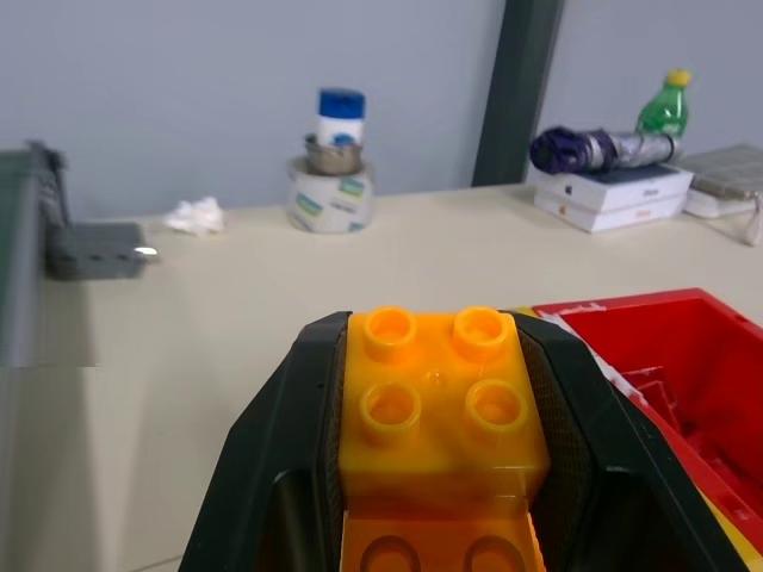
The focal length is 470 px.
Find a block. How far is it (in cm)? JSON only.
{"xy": [444, 434], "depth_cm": 7.2}
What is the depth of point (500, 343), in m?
0.081
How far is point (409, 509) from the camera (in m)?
0.073
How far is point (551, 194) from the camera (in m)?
0.578
